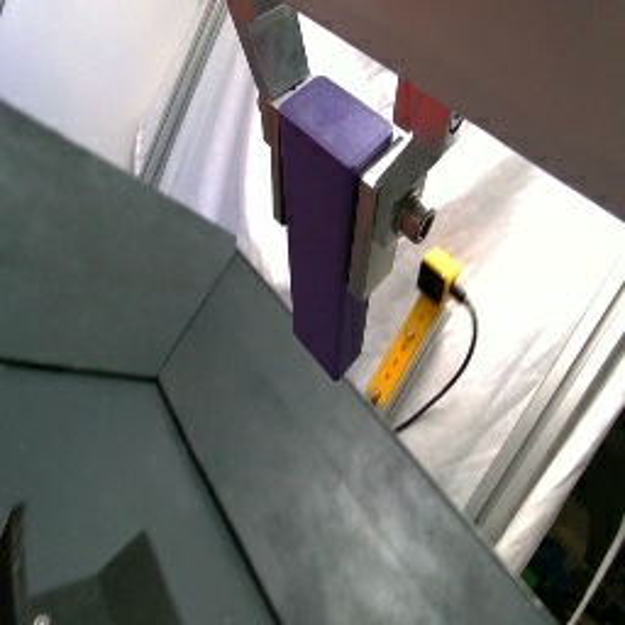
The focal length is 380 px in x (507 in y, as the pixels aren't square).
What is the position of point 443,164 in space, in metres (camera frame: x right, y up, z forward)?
(0.208, 0.171, 0.575)

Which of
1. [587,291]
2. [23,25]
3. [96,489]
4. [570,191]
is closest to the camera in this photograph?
[96,489]

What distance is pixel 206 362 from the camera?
0.536 m

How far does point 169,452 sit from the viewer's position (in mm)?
449

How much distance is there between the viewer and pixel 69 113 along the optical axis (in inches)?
35.14

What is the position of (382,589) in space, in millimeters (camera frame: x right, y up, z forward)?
(77, -205, 379)

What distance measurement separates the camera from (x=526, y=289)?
502 mm

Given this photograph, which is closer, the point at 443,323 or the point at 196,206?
the point at 443,323

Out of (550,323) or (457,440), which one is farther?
(457,440)

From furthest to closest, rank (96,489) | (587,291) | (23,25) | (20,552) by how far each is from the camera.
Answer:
(23,25) → (587,291) → (96,489) → (20,552)

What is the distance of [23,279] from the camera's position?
0.403 m

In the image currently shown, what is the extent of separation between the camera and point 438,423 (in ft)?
1.767

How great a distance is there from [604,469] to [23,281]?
224.4cm

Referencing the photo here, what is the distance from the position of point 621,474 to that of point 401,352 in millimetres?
1802

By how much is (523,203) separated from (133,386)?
1.817 feet

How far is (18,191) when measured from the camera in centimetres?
40.7

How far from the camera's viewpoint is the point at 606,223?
18.43 inches

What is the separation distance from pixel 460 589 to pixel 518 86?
1.366 feet

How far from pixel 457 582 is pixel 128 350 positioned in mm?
433

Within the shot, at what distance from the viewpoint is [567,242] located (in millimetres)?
486

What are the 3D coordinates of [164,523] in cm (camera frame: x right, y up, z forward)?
(-13.8, -15.4, 37.4)

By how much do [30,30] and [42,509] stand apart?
82.2 cm

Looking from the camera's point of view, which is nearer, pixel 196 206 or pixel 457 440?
pixel 457 440
